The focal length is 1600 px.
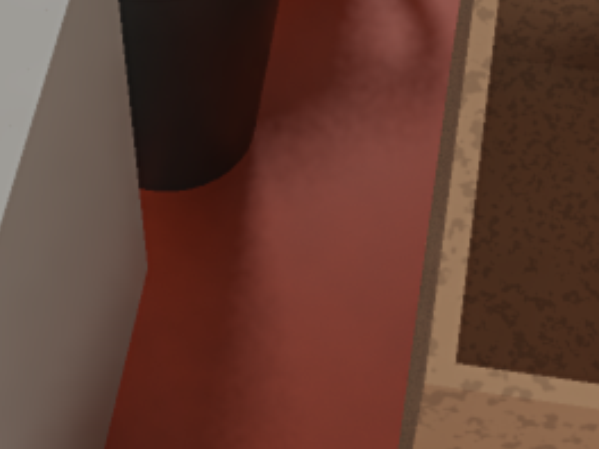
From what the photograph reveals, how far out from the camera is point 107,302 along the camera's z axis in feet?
1.48

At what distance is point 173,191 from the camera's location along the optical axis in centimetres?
53.1

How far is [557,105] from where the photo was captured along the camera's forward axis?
1.808 feet

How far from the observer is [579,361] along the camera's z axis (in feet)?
1.62
